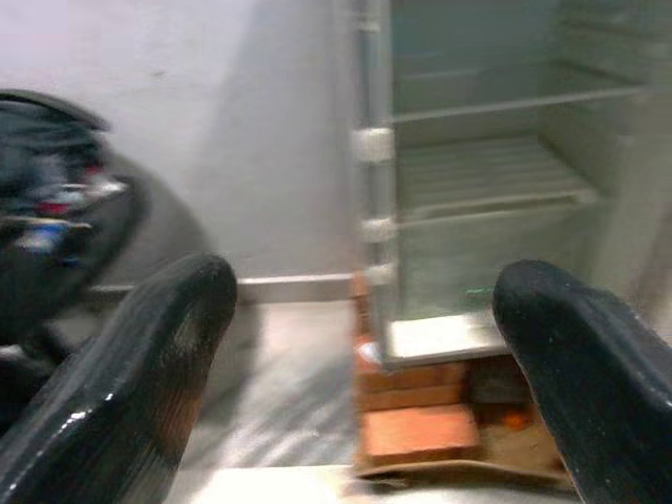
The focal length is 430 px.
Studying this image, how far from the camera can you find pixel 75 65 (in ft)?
2.912

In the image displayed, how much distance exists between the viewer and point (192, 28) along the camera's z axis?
0.846m

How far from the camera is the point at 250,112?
0.928 metres

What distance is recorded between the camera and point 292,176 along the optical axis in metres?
1.011

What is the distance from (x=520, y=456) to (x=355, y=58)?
0.784 metres

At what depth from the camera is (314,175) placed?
100.7 centimetres

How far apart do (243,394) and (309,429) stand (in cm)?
19.1

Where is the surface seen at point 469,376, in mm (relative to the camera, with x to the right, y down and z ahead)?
(285, 275, 943)

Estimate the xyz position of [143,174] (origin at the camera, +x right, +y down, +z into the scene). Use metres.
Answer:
(-0.471, -0.184, 1.021)

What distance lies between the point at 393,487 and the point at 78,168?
873 millimetres

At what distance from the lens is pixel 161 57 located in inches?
34.40

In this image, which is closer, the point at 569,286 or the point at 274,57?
the point at 569,286

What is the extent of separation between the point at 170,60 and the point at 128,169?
0.940 ft

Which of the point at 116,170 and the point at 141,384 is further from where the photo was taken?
the point at 116,170

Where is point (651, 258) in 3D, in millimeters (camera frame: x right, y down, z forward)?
(453, 10, 621)

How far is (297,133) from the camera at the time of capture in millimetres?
950

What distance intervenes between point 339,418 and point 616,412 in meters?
0.937

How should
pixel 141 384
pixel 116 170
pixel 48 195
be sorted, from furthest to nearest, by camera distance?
pixel 116 170, pixel 48 195, pixel 141 384

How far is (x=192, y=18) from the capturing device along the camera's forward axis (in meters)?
0.836

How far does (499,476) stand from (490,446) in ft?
0.180

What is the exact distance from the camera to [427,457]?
0.809 meters

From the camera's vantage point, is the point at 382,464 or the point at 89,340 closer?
the point at 89,340

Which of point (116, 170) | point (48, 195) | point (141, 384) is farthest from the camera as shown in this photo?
point (116, 170)
